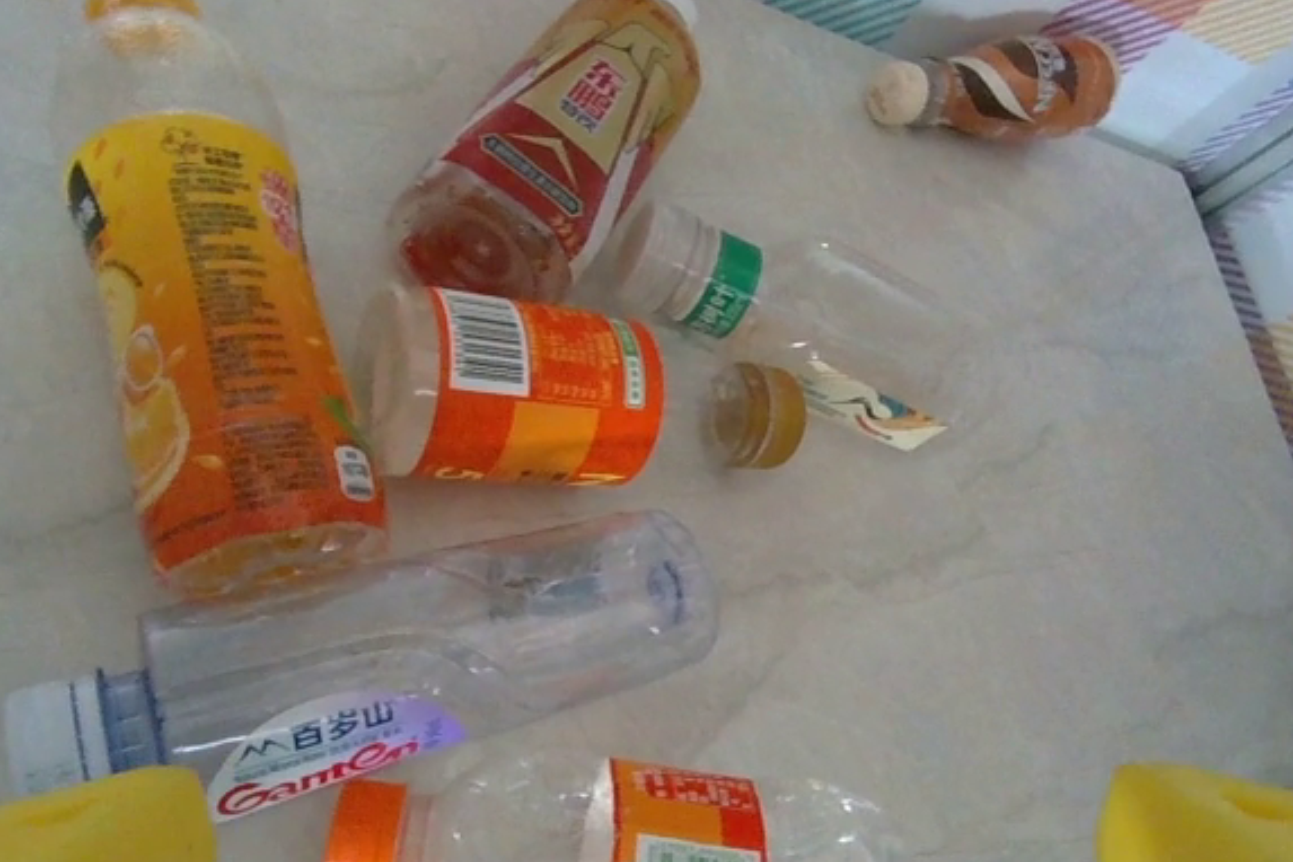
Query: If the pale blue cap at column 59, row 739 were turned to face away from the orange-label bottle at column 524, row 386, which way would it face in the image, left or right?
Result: Left
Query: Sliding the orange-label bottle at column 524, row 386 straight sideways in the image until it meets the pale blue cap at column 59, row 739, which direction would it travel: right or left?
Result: Left
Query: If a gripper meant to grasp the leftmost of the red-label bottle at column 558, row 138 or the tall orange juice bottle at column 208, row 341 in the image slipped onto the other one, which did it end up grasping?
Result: The red-label bottle
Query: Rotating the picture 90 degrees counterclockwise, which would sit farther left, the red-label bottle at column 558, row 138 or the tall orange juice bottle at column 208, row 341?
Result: The red-label bottle
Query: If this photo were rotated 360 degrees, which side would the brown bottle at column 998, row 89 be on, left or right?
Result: Right
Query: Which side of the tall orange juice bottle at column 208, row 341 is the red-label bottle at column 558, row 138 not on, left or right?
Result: Left
